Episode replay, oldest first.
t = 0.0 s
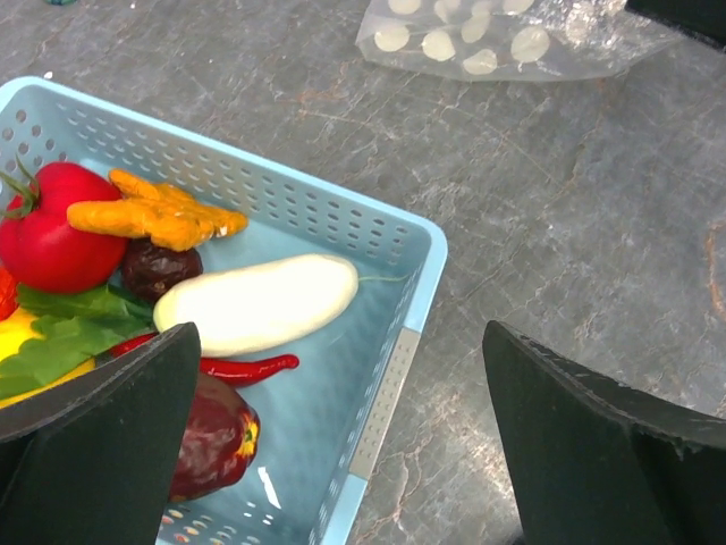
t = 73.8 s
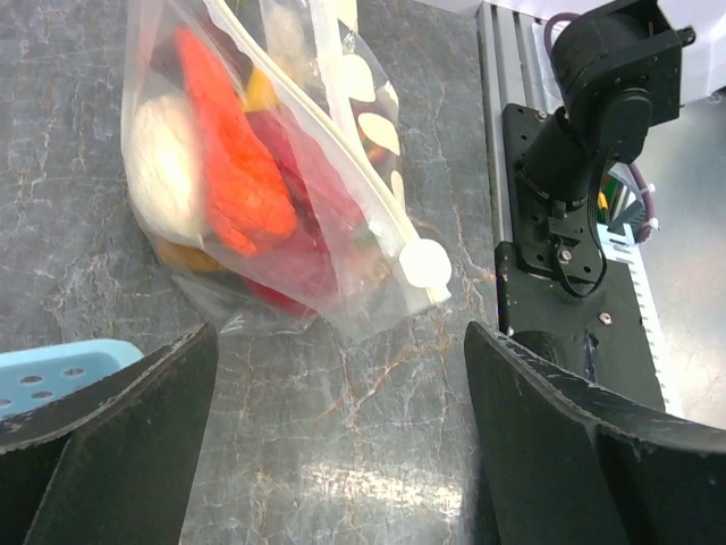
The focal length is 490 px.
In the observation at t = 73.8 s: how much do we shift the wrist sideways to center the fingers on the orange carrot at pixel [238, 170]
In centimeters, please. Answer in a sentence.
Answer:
The horizontal offset in the image from the tool tip to the orange carrot at pixel [238, 170] is 4.3cm to the left.
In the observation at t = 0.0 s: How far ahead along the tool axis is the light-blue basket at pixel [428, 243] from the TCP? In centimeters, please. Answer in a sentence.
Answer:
Only counting the approach direction, the light-blue basket at pixel [428, 243] is forward of the fingertip plane by 11.3cm.
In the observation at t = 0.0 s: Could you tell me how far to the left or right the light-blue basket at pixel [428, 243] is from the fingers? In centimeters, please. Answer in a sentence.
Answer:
Laterally, the light-blue basket at pixel [428, 243] lies away from the gripper tips by 4.9cm to the right.
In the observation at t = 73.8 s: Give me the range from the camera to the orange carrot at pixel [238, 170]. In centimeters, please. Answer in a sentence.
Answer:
The range from the camera to the orange carrot at pixel [238, 170] is 20.5cm.
